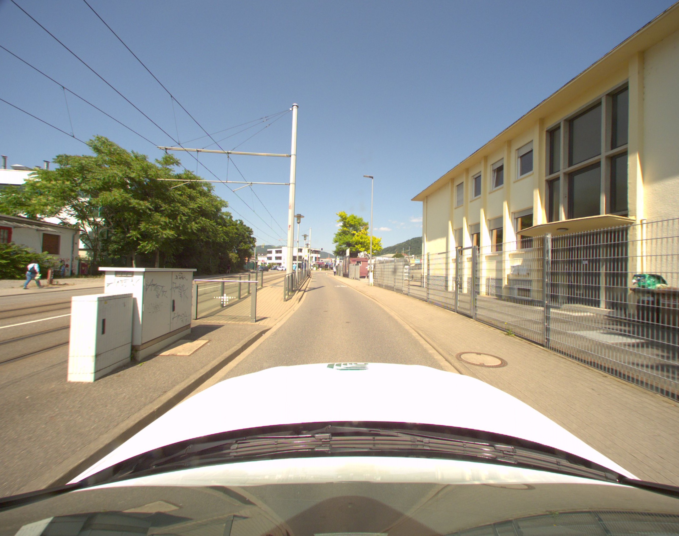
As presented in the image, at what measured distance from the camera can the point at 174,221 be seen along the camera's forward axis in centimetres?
2240

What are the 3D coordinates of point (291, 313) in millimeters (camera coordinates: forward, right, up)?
(8548, -1767, -1553)

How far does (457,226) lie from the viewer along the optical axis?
15641 millimetres

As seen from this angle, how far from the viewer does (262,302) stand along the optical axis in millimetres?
10141

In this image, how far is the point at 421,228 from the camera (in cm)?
2065

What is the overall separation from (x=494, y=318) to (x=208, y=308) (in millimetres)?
8497

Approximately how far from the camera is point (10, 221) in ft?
58.6

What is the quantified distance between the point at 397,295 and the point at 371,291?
9.04ft

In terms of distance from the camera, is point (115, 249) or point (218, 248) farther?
point (218, 248)

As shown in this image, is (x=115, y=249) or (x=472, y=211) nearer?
(x=472, y=211)

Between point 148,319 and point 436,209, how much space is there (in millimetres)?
18191

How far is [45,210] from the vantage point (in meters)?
20.7

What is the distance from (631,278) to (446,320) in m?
4.77

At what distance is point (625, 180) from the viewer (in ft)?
22.7

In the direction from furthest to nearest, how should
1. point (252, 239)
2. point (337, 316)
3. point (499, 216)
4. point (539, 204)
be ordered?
1. point (252, 239)
2. point (499, 216)
3. point (539, 204)
4. point (337, 316)

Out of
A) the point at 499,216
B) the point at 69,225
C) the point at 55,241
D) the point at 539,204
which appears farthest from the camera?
the point at 69,225

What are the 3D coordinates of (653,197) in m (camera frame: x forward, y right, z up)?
(6.54, 7.97, 1.76)

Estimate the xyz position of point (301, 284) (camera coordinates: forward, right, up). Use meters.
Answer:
(19.50, -3.26, -1.35)

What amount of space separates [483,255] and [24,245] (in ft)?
95.3

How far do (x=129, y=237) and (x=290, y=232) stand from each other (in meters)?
21.4

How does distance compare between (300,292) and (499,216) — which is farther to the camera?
(300,292)

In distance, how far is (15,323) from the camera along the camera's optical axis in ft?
18.7

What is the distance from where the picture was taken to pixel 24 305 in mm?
8044
